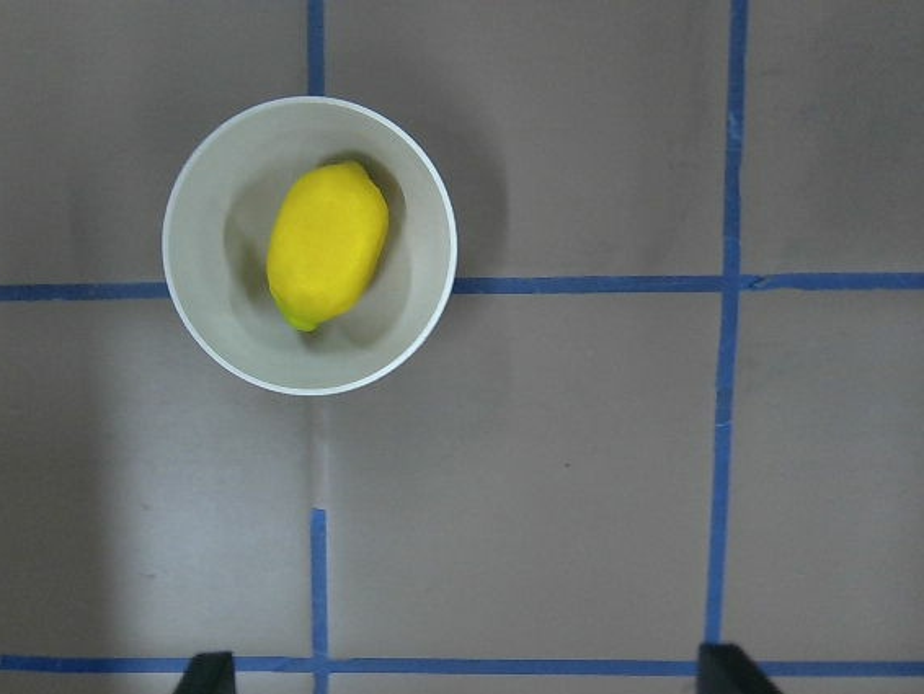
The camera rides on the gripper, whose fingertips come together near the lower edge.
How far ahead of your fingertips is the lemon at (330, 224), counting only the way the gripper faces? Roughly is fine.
~10 in
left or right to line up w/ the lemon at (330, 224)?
left
